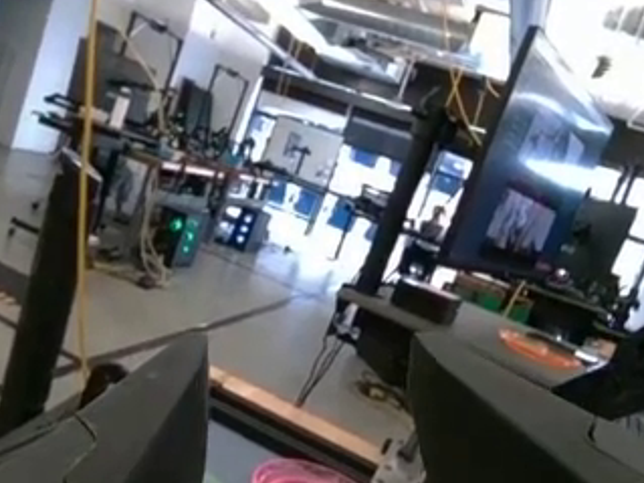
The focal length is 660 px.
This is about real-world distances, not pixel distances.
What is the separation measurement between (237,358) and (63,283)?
1.790m

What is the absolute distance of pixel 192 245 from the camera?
4910 millimetres

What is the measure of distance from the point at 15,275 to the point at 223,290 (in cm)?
161.3

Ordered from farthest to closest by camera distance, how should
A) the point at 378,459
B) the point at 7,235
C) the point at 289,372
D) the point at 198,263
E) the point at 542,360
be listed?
the point at 198,263 → the point at 7,235 → the point at 289,372 → the point at 542,360 → the point at 378,459

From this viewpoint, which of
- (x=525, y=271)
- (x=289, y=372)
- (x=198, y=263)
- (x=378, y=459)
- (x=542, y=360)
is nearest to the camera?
(x=378, y=459)

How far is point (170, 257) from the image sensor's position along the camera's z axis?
15.620 ft

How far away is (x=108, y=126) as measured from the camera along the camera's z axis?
3.862 meters

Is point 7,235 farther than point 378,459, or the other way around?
point 7,235

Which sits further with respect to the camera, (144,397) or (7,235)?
(7,235)

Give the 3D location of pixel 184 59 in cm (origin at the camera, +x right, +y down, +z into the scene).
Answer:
(-117.3, -153.9, 548.9)

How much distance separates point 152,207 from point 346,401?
206.6cm

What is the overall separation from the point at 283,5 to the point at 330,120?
3.293 ft

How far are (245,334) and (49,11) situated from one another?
397.9cm

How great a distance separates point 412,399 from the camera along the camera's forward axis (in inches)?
4.19

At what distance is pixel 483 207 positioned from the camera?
123.3 centimetres

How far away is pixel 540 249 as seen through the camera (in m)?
1.559

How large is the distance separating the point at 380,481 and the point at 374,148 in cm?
443.7

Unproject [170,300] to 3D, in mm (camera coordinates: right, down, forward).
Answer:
(-947, 365, 3988)

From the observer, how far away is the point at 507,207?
1.328m

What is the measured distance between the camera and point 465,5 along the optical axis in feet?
14.782

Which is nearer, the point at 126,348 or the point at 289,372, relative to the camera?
the point at 126,348

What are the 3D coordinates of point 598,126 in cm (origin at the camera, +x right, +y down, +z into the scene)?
(64.6, -27.0, 163.0)

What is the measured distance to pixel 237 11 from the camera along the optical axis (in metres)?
5.352
